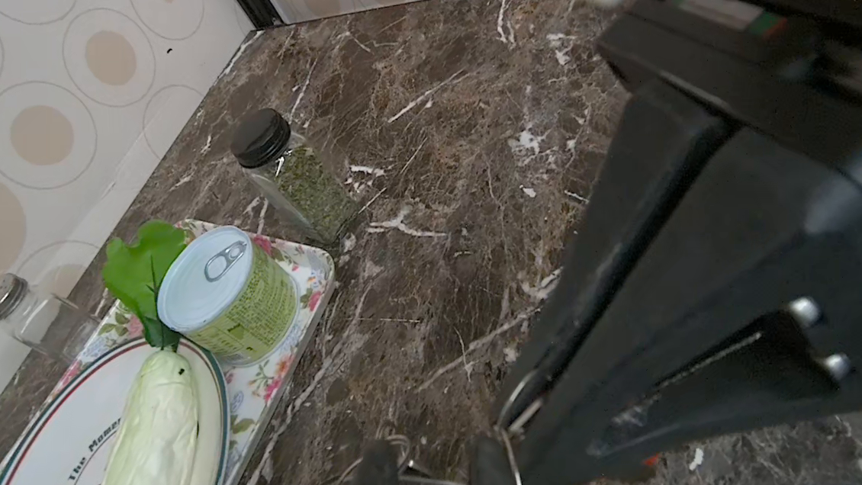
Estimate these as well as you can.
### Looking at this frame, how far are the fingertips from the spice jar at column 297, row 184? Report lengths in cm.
29.9 centimeters

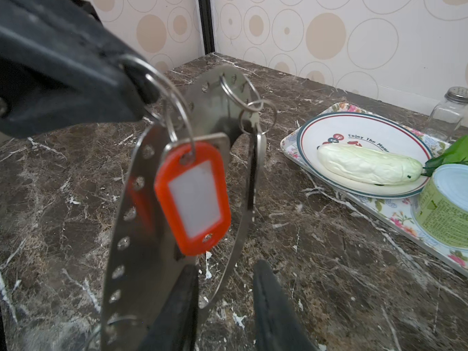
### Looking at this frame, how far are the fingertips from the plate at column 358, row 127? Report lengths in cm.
42.6 centimeters

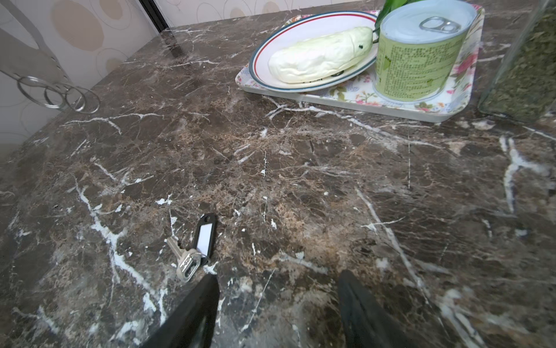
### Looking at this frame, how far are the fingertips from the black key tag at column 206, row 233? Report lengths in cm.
12.0 centimeters

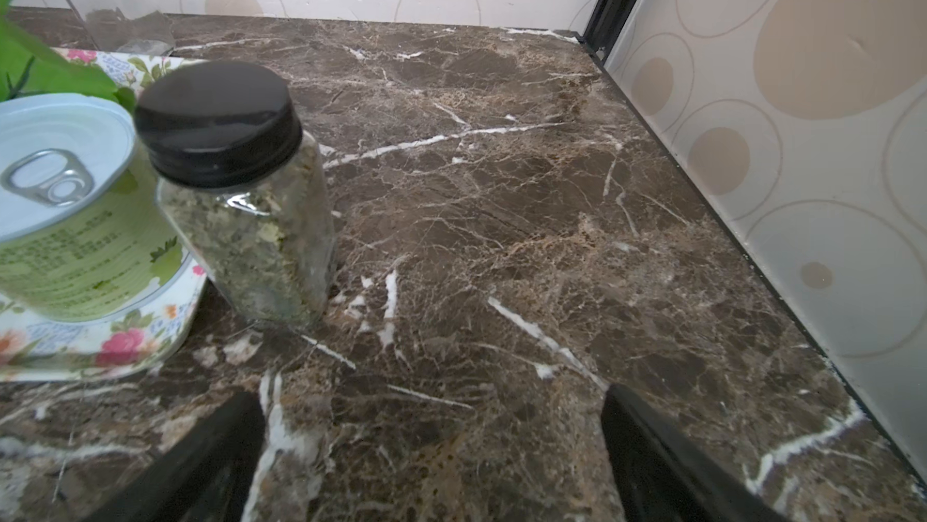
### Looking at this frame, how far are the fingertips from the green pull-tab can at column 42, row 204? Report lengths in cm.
14.9 centimeters

